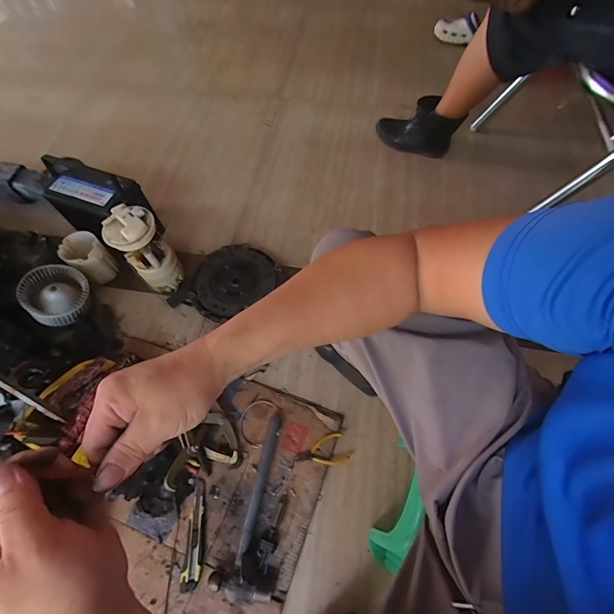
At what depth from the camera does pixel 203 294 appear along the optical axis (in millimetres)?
927

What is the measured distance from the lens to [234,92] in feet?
4.81

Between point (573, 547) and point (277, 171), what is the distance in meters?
1.25

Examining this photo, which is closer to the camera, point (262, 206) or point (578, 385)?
point (578, 385)

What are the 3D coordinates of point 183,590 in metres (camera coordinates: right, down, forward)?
(-0.234, 0.540, 0.649)

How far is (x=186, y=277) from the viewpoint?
1.02 meters

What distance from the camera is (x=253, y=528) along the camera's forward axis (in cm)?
68.5

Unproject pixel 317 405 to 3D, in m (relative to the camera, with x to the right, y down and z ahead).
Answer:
(0.025, 0.237, 0.819)

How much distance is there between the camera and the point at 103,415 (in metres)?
0.25

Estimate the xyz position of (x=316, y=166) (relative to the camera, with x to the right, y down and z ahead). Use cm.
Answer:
(3.5, -49.2, 119.7)

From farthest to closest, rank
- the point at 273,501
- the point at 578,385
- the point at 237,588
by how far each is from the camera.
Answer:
the point at 273,501
the point at 237,588
the point at 578,385

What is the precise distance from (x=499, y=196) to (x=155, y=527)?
143.9 centimetres

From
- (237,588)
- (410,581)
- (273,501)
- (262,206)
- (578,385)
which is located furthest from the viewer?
(262,206)

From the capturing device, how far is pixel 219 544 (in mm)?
691

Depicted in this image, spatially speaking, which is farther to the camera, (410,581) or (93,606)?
(410,581)

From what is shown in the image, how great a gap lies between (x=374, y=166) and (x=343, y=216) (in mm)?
244

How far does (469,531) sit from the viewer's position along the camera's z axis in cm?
37.0

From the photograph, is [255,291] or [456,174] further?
[456,174]

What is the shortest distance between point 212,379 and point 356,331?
144mm

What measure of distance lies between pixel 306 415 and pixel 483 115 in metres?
1.07

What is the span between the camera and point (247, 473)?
74.5cm

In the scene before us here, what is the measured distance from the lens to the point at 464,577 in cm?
34.5

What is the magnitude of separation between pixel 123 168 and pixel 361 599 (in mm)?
1527
